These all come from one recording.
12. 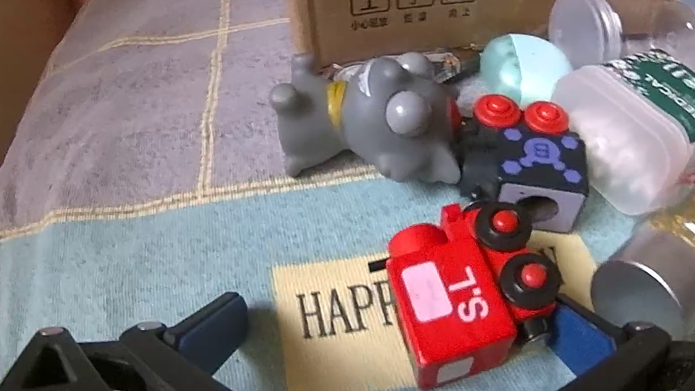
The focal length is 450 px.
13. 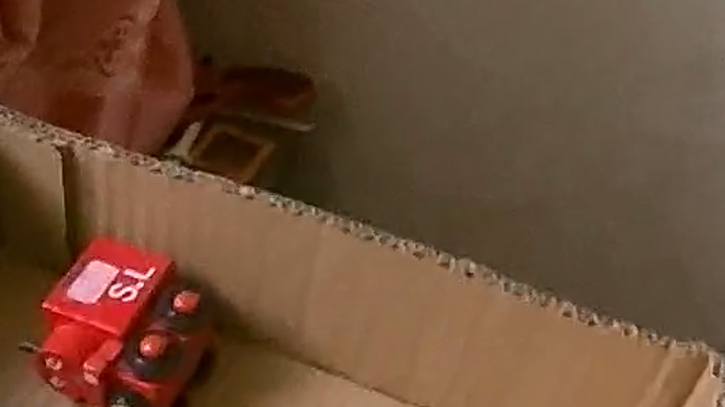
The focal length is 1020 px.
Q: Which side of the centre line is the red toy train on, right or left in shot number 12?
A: Right.
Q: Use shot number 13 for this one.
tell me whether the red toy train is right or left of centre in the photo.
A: Left.
